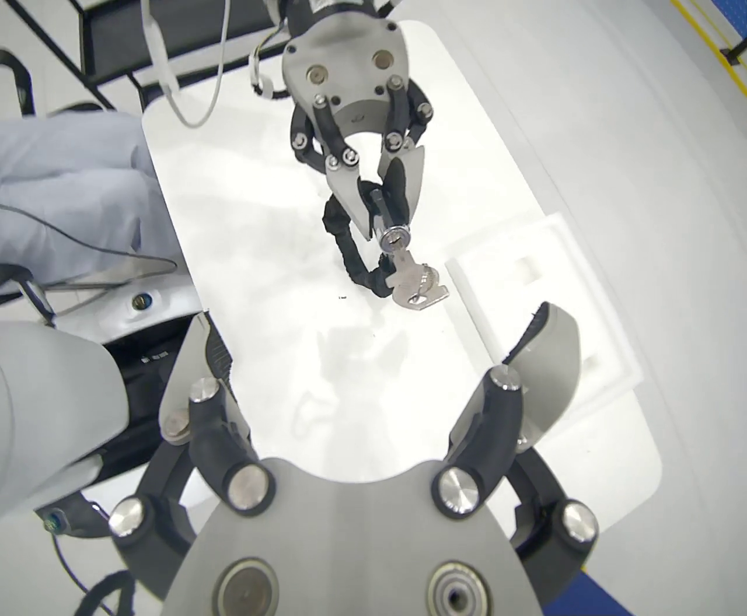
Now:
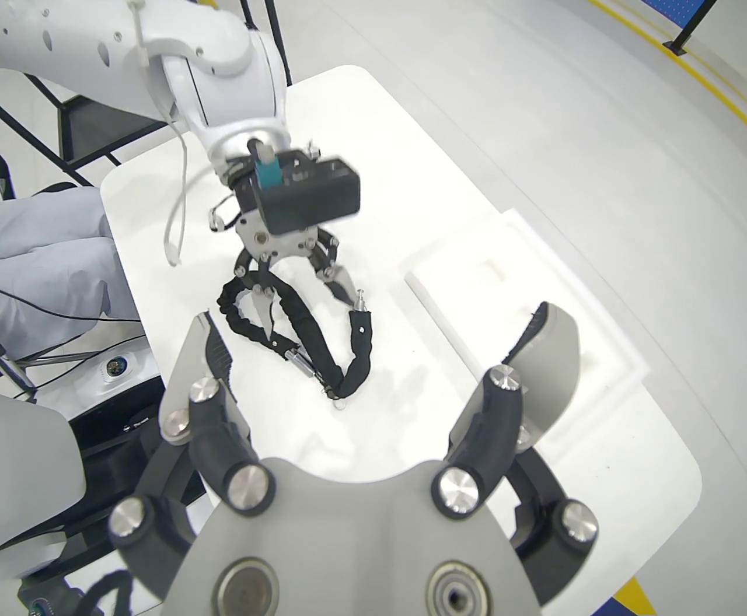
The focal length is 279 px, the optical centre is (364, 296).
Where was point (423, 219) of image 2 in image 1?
[470, 206]
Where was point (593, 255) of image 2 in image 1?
[602, 255]
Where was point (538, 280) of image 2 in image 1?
[564, 282]
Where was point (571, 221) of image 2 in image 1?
[590, 217]
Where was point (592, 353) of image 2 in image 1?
[597, 355]
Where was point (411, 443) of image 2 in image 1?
[431, 409]
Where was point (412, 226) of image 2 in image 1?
[458, 211]
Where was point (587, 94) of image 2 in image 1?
[633, 87]
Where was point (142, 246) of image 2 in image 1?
[188, 190]
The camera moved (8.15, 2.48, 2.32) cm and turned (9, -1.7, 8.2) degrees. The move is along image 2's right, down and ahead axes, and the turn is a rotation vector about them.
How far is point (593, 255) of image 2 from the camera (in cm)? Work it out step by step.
In image 1: (602, 255)
Lens distortion: too large to triangulate
Depth by eye: about 111.5 cm
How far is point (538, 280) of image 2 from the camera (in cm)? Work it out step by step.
In image 1: (564, 282)
Lens distortion: too large to triangulate
Depth by eye: about 40.9 cm
